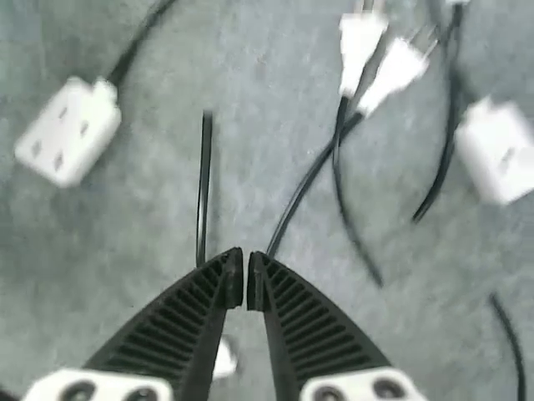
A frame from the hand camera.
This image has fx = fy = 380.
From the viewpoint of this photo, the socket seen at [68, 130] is 202mm away.
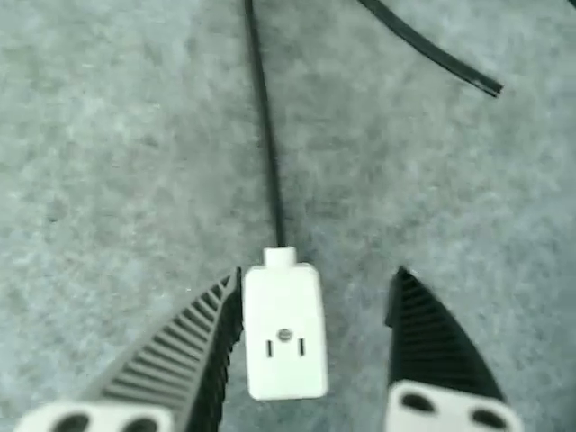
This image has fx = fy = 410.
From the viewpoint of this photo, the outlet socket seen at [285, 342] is 121mm away.
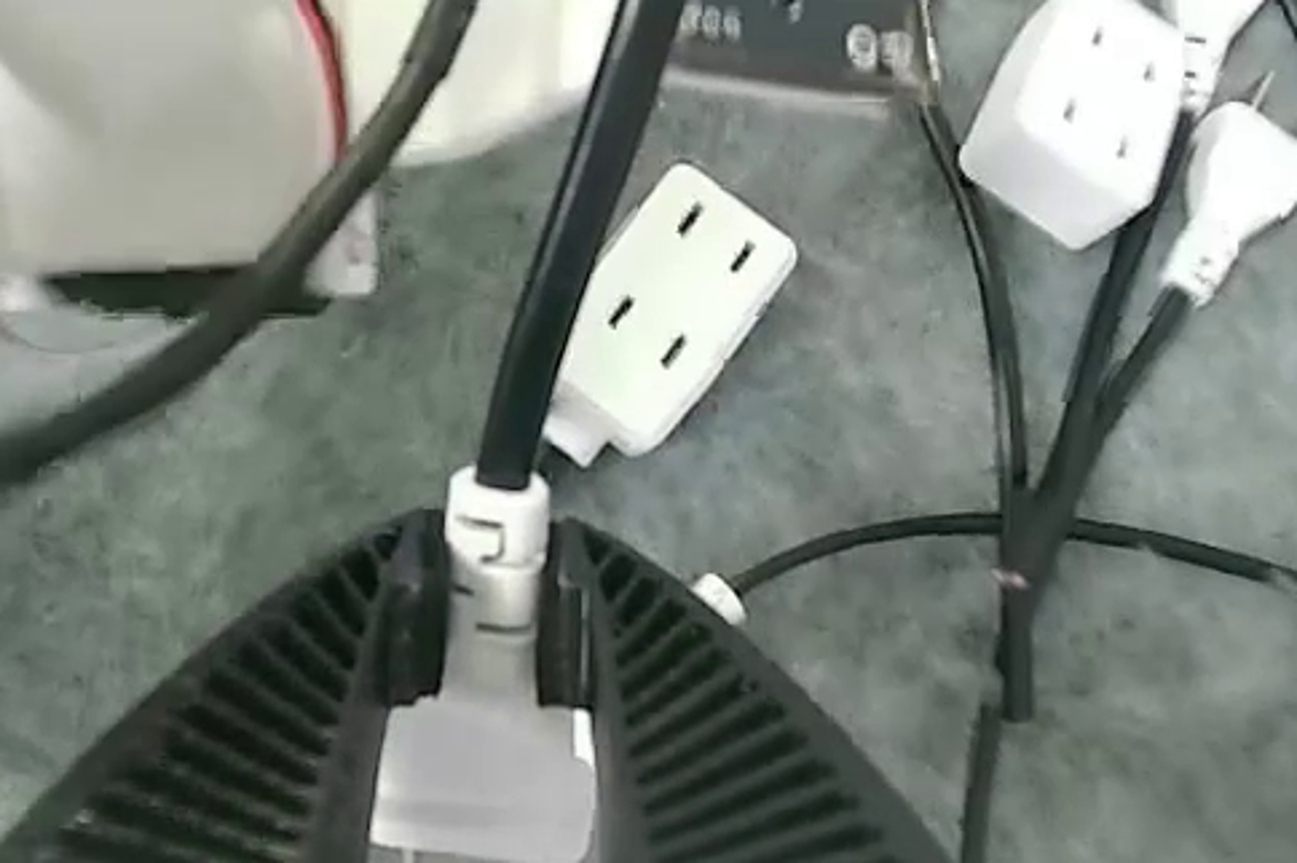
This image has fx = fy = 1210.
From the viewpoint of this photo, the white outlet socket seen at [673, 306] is 219mm away.
